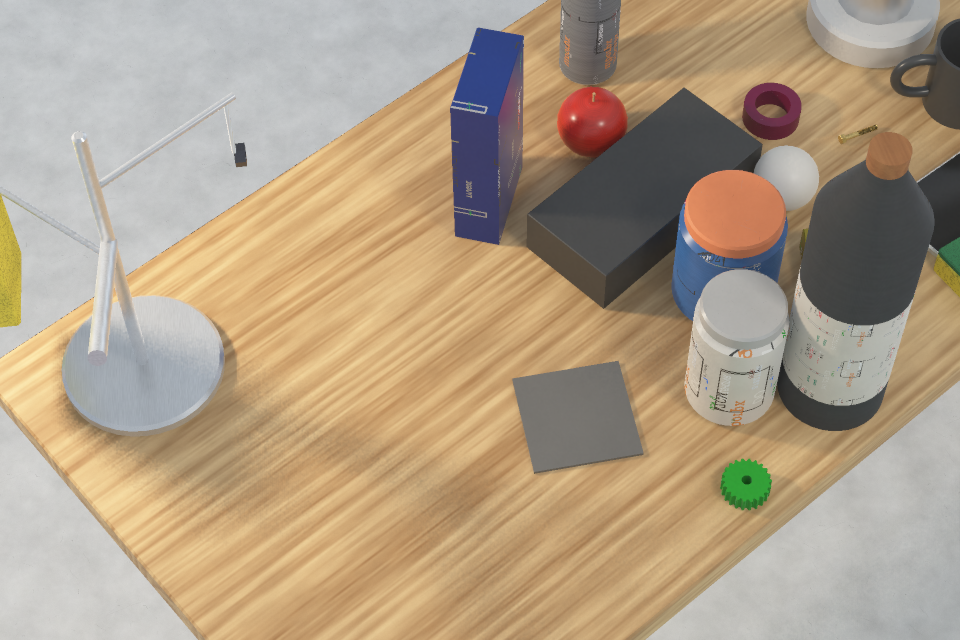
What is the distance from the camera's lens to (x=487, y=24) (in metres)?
2.860

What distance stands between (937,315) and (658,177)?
26.3 centimetres

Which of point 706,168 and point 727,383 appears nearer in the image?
point 727,383

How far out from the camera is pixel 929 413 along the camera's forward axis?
248.9cm

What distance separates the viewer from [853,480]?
2.437m

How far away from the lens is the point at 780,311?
152.5 cm

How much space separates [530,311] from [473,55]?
225mm

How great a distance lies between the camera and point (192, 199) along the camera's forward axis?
269.0 cm

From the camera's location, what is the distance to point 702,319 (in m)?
1.529

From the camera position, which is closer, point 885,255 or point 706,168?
point 885,255

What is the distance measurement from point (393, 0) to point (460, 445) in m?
1.403

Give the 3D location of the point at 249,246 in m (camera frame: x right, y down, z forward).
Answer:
(-0.200, -0.064, 1.723)

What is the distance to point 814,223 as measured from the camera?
144.1cm

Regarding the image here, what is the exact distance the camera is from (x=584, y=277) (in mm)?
1671

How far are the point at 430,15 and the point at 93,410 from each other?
54.26 inches

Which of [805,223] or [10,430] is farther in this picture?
[10,430]

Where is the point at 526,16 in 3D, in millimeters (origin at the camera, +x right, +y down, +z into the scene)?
(44, -286, 1868)
